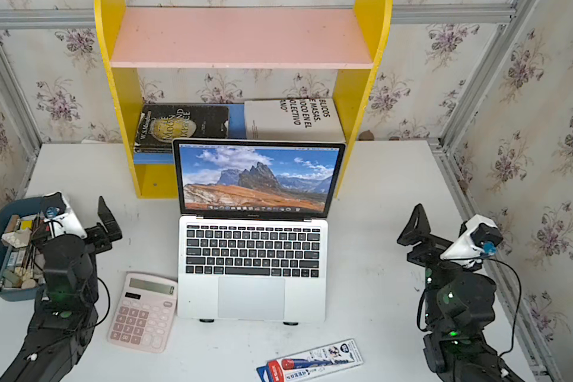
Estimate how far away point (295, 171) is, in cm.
79.0
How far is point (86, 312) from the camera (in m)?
0.627
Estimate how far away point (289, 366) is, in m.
0.831
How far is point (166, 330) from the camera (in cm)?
87.3
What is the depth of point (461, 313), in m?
0.615
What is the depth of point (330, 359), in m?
0.837
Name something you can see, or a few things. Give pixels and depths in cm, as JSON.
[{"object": "blue red packaged tool", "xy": [323, 360], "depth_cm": 83.6}]
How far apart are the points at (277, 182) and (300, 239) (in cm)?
14.7
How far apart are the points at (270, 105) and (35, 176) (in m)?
0.648
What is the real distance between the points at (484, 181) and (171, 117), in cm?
82.7
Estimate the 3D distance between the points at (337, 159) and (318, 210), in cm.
13.8
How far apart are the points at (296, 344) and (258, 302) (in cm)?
11.0
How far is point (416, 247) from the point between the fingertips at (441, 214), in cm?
9.6
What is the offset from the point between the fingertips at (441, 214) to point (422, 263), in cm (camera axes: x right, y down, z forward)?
-5.0, 8.3, -3.3
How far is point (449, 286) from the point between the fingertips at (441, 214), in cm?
19.2
